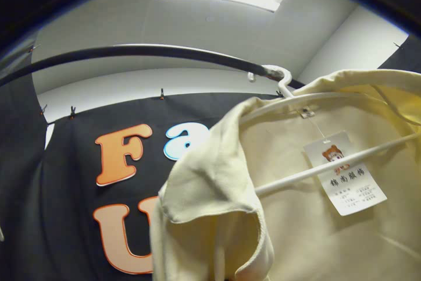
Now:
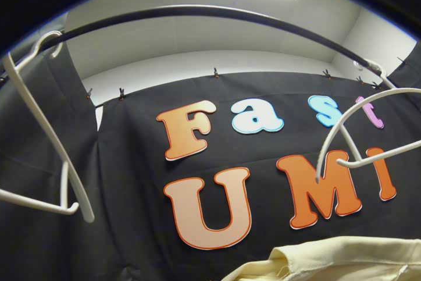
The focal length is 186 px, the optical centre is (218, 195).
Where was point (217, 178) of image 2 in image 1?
[141, 206]
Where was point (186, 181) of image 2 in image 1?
[113, 207]
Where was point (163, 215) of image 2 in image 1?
[93, 238]
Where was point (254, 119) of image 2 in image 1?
[186, 144]
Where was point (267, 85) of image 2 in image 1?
[209, 108]
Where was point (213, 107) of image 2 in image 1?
[149, 132]
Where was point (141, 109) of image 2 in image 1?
[84, 130]
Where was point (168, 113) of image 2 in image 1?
[106, 137]
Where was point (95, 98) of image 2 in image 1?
[48, 115]
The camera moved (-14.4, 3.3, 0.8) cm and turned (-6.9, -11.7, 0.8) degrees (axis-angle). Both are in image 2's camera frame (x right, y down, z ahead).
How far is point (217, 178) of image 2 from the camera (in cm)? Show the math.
Match in image 1: (141, 206)
Lens distortion: too large to triangulate
Estimated depth ≈ 66.2 cm
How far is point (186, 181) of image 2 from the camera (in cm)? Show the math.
Match in image 1: (113, 207)
Lens distortion: too large to triangulate
Estimated depth ≈ 67.7 cm
